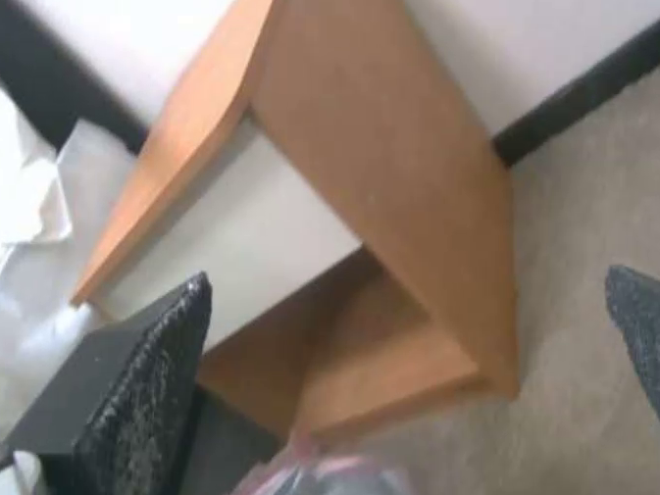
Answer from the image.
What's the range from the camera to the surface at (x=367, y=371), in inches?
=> 30.0
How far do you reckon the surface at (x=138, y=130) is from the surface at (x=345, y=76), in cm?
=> 52.9
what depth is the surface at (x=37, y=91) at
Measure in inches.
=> 32.1
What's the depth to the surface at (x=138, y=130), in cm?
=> 90.0
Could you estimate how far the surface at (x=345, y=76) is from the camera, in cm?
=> 51.7
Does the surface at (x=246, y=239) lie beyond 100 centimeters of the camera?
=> No.
